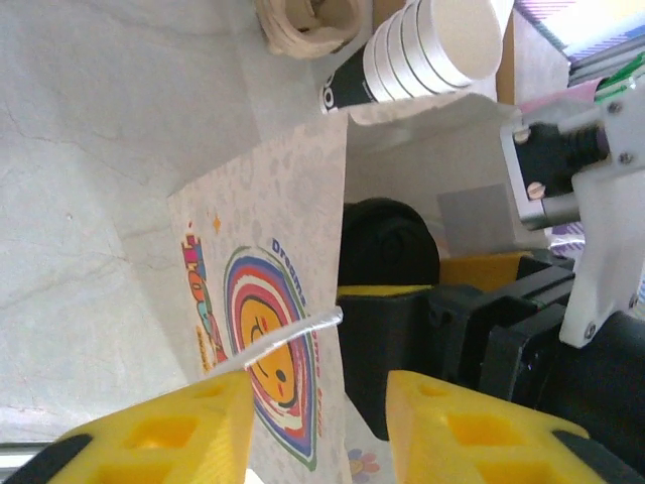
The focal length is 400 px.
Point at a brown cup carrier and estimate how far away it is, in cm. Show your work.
Position in the image: (326, 17)
Endpoints: (263, 29), (359, 29)
Size in the image = 359 - 263 = 96 px
True size: about 9.6 cm
Depth = focal length * true size / size in the image = 400 * 9.6 / 96 = 40.0 cm
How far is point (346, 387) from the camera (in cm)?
16.0
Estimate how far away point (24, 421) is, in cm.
29.8
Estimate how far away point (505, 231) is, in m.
0.202
